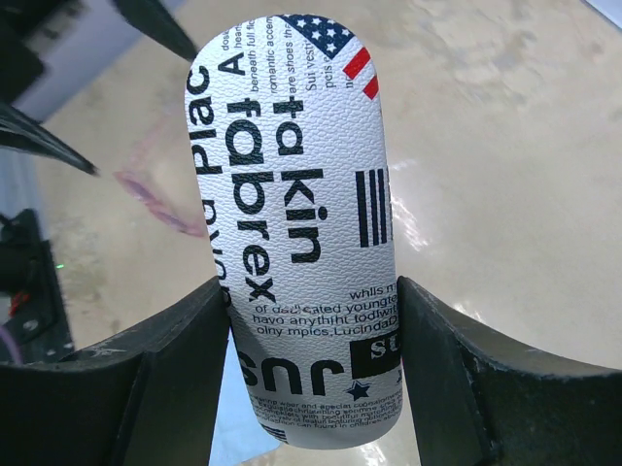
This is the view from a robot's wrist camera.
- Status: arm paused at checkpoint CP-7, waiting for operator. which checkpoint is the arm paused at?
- The arm is paused at checkpoint CP-7.
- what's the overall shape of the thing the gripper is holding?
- Elongated with rounded ends
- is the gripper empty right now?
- No, it's holding a printed item.
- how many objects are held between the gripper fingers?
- There is one object held between the fingers.
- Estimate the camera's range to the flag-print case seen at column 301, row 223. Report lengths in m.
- Depth: 0.114 metres.
